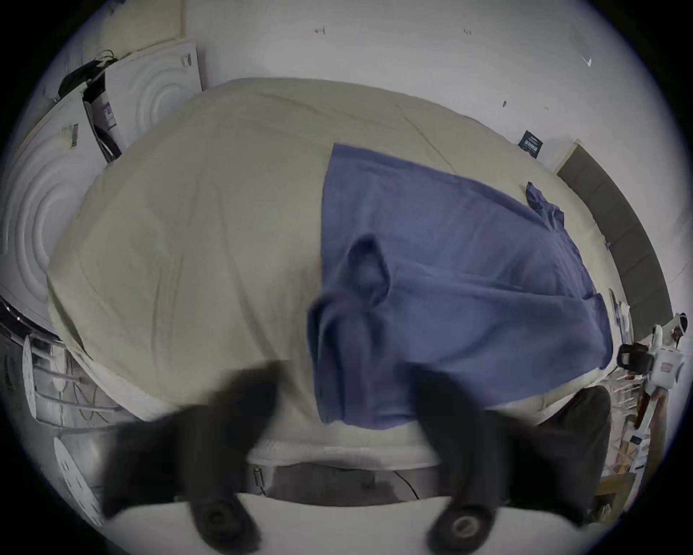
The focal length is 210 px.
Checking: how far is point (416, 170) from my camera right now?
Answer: 27.8 centimetres, roughly.
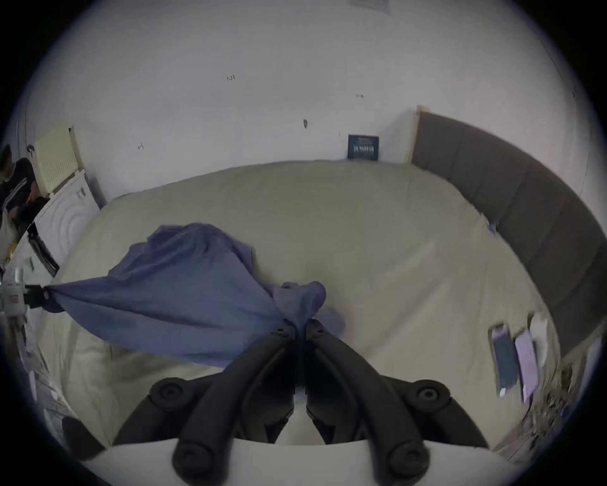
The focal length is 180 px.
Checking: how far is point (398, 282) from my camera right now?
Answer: 29.1 centimetres, roughly.
